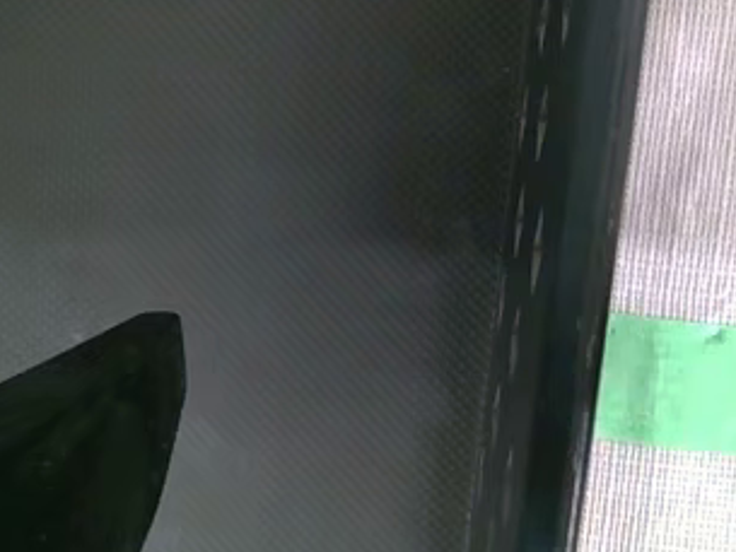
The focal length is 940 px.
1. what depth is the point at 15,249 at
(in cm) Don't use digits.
fourteen centimetres
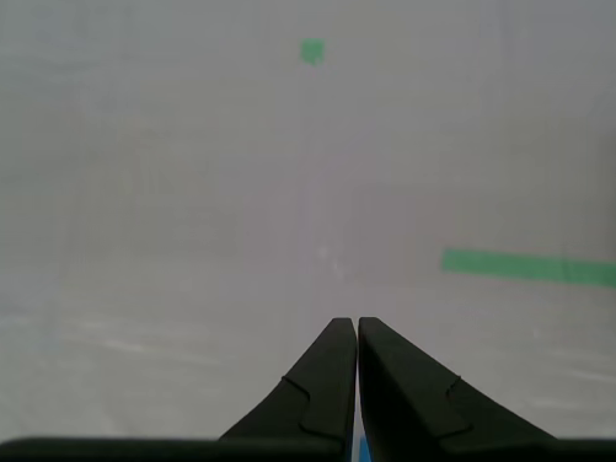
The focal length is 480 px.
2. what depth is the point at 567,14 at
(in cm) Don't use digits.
forty-five centimetres
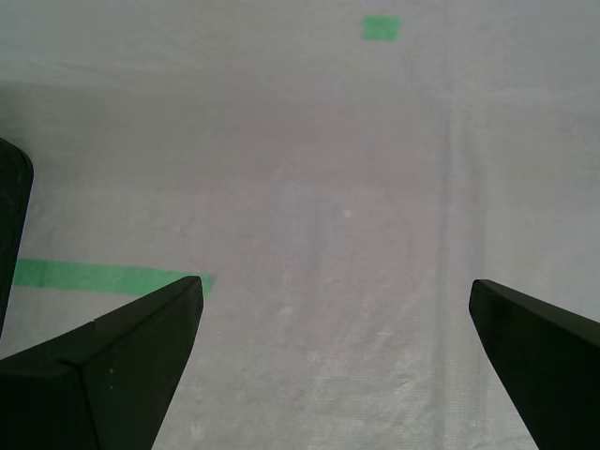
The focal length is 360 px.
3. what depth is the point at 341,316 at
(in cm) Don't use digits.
twenty-five centimetres
